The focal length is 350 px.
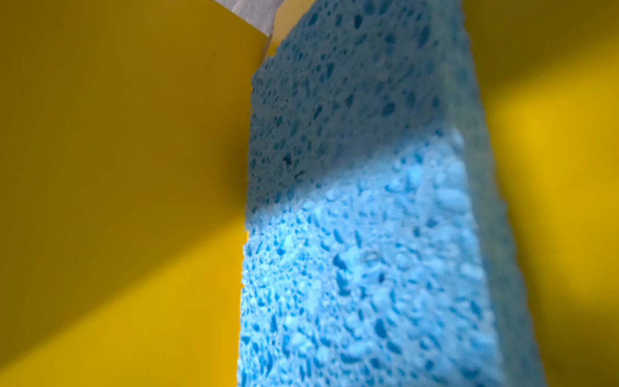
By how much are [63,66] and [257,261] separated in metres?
0.09

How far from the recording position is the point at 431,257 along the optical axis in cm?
6.3

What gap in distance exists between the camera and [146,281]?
10.9 cm

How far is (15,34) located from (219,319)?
0.11 meters

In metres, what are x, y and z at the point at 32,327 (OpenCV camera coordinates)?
(-0.076, 0.034, 0.087)

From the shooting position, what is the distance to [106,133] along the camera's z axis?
0.12 metres

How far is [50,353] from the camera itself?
0.285 feet

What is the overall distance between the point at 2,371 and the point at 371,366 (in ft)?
0.30

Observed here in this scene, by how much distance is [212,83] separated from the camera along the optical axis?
0.15 metres

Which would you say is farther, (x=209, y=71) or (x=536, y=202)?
(x=209, y=71)

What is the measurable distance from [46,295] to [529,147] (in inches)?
4.82

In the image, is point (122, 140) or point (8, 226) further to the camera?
point (122, 140)

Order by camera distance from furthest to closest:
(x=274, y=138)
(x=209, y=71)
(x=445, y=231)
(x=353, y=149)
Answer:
(x=209, y=71) → (x=274, y=138) → (x=353, y=149) → (x=445, y=231)

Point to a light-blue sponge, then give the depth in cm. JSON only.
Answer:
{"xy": [368, 247], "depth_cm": 7.5}

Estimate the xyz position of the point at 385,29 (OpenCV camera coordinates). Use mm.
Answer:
(18, -36, 90)

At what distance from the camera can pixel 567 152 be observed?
6.7 cm

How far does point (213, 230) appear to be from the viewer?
0.13m

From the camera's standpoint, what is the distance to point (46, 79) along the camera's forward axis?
11.2cm
